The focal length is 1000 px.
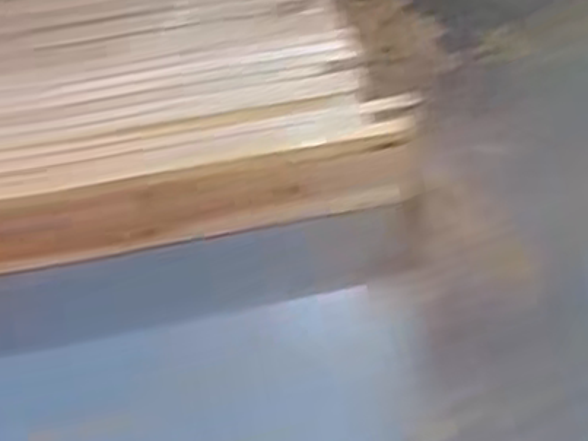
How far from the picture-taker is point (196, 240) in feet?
2.729

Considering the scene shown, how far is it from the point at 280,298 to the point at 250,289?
0.082 ft

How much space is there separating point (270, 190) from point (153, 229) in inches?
4.02

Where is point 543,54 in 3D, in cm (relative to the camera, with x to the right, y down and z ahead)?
(25.2, -16.9, 103.4)

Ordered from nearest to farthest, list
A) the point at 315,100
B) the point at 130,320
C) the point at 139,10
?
the point at 130,320
the point at 315,100
the point at 139,10

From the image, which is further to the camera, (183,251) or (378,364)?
(183,251)

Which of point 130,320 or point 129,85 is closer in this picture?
point 130,320

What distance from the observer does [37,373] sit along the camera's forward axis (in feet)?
2.363

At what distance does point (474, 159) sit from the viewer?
0.885 metres

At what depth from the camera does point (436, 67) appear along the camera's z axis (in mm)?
1037

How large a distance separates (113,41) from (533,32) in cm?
43.7

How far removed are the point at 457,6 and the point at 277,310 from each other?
535 mm

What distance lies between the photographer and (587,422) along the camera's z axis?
0.695 m

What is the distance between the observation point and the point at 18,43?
3.048 feet

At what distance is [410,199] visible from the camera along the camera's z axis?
0.868 metres

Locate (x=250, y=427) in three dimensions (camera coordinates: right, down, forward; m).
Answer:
(-0.031, 0.145, 0.701)

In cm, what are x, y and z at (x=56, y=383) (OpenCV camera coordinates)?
(-17.2, 11.8, 71.4)

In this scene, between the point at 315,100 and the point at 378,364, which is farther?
the point at 315,100

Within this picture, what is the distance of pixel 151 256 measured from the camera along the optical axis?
0.820 meters

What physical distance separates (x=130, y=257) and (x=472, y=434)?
306 millimetres

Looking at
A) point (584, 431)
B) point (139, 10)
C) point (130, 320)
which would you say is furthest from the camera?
point (139, 10)

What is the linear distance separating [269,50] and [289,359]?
31.8 cm

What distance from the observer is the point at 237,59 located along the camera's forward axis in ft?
2.990
